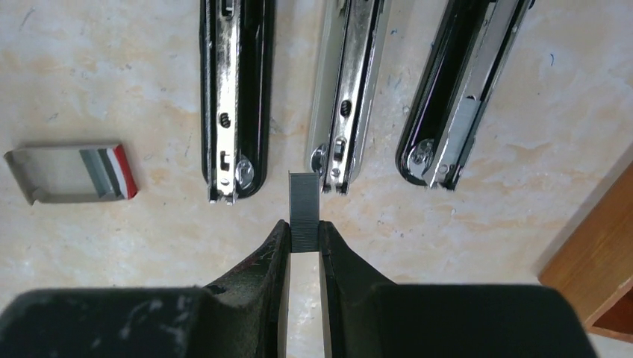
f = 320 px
| viewer distance to the spot at column 531, row 76 (inches) | 7.2 |
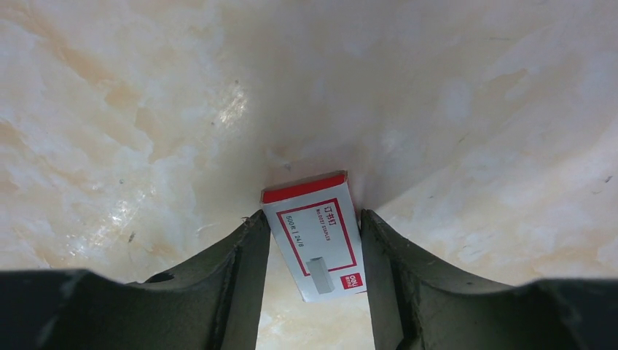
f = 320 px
| viewer distance to the spot at column 133, row 162 (inches) | 5.4 |
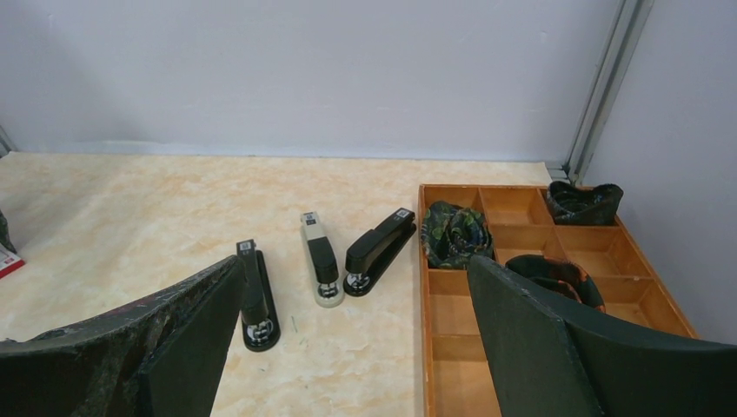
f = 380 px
| viewer distance to the spot at column 296, row 267 (inches) | 20.2 |
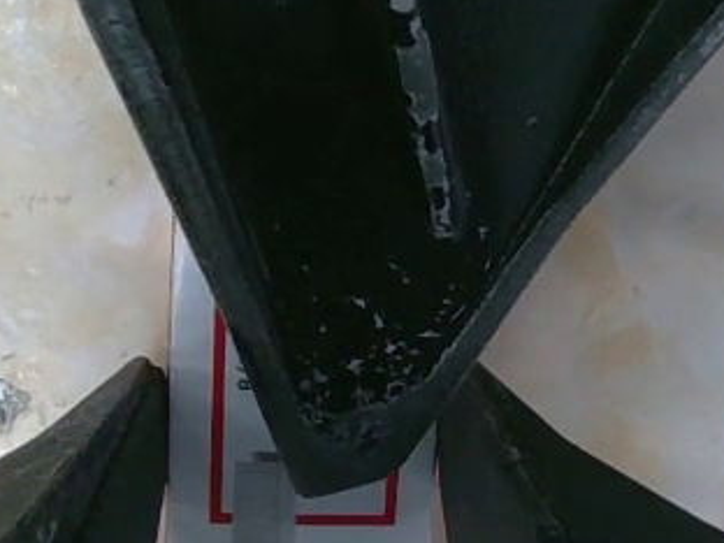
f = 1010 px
| viewer distance to the spot at column 98, row 493 (inches) | 4.0 |
